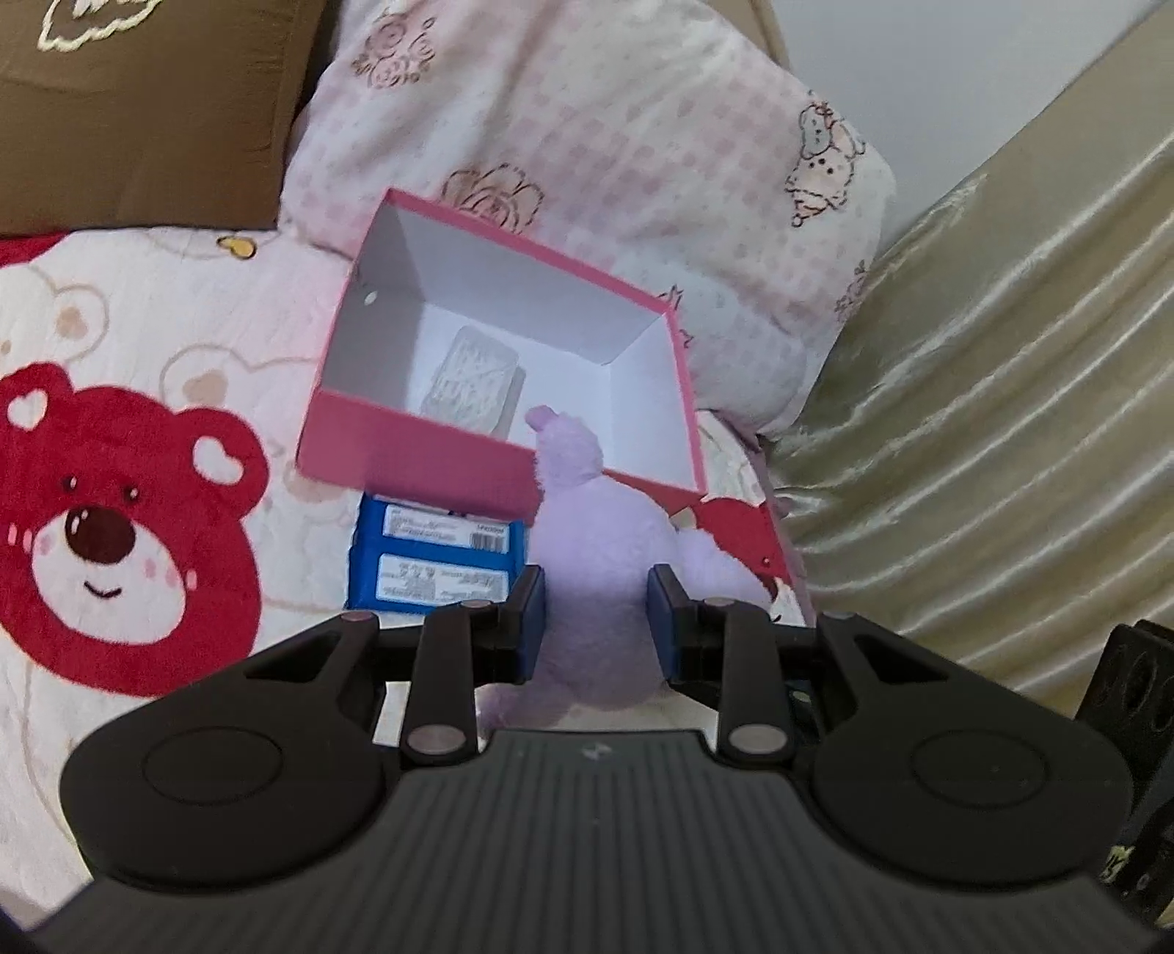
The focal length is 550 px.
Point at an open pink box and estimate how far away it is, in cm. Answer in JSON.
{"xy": [412, 448], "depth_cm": 31.7}
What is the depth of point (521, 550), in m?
0.394
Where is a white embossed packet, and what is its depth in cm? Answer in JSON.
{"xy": [469, 382], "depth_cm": 42.7}
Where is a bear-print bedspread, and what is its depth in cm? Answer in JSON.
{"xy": [130, 515], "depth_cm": 24.9}
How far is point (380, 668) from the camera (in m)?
0.089
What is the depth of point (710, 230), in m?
0.497
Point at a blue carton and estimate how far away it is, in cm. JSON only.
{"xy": [433, 557], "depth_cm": 35.3}
